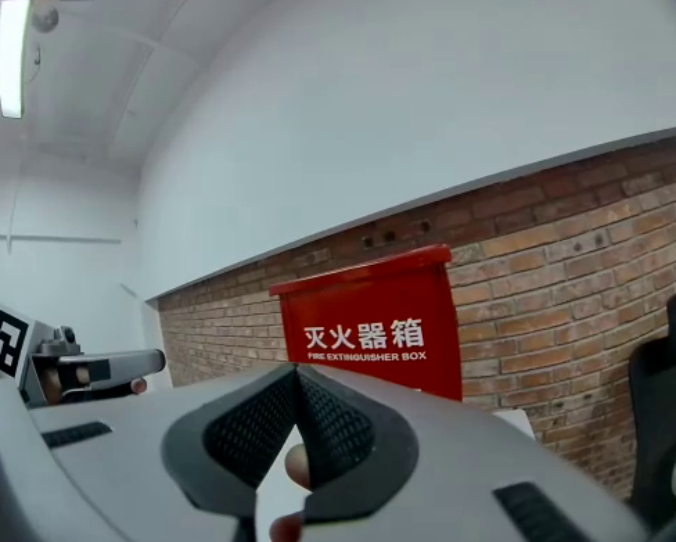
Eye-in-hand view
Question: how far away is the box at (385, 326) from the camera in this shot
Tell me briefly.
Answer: Roughly 13 inches from the viewpoint.

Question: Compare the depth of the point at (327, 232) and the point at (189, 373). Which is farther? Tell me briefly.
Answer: The farther one is the point at (189, 373).

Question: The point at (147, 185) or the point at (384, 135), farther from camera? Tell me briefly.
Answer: The point at (147, 185) lies farther out.

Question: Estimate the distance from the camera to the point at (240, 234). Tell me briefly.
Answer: 33 inches from the camera.

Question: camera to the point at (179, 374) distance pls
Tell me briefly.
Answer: About 61 inches.

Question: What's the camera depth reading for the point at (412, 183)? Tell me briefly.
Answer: Roughly 21 inches from the viewpoint.

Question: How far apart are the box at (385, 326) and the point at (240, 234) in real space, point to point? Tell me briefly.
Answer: I get 30 inches.

